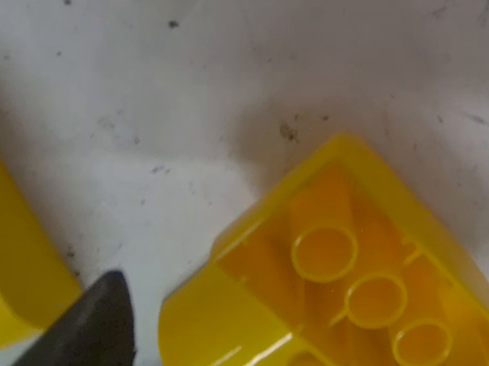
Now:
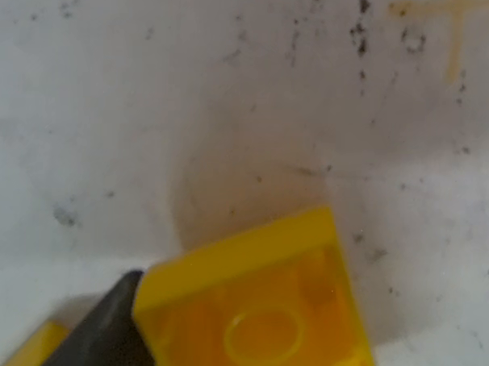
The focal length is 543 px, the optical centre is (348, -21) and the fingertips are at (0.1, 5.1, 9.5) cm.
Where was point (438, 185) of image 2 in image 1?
out of view
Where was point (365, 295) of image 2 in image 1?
out of view
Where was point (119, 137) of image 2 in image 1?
[341, 69]
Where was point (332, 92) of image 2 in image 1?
out of view
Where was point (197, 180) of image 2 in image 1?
[393, 114]
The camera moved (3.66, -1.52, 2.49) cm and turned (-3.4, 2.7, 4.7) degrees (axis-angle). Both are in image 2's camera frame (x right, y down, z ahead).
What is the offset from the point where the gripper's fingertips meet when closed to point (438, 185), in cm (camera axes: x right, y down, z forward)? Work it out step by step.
Match in image 1: out of view, so can't triangulate
Estimated depth ≈ 12.0 cm
Right of the camera ≈ 2.0 cm
Down from the camera ≈ 4.2 cm
Offset = (right, down, depth) − fingertips = (2.0, 4.2, 12.0) − (0.1, 5.1, 9.5) = (1.9, -0.9, 2.5) cm
Would the fingertips close on that exact spot? no
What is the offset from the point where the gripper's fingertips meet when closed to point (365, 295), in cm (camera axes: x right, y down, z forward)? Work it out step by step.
Match in image 1: out of view, so can't triangulate
Estimated depth ≈ 12.7 cm
Right of the camera ≈ 0.4 cm
Down from the camera ≈ 6.9 cm
Offset = (right, down, depth) − fingertips = (0.4, 6.9, 12.7) − (0.1, 5.1, 9.5) = (0.3, 1.8, 3.2) cm
Would the fingertips close on that exact spot? no
